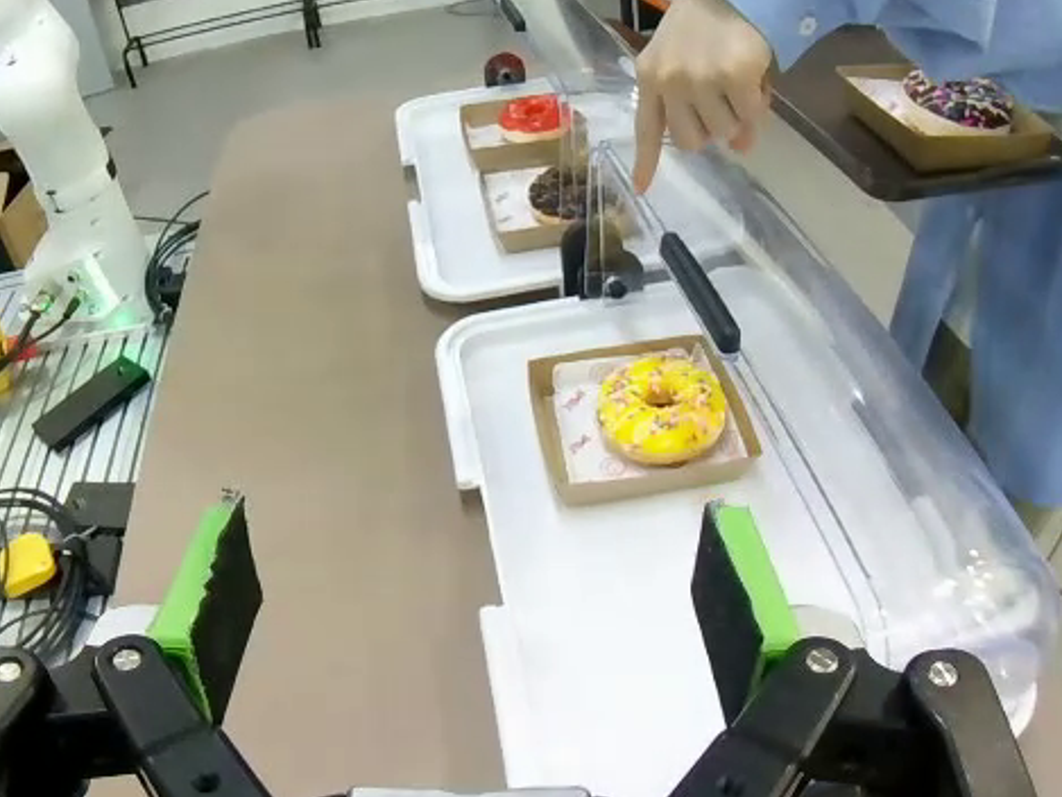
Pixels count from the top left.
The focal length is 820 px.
Would the yellow donut go between two walls 4 cm apart? -> No.
Give an estimate of the distance between the yellow donut at 657,406 and the brown cardboard box at 698,474. Measure in centimeters. -> 7.2
For this image, determine the depth of the brown cardboard box at 698,474. Measure in centimeters. -> 52.5
How far is the yellow donut from me, looking through this camera, in centimeters? -> 58.4
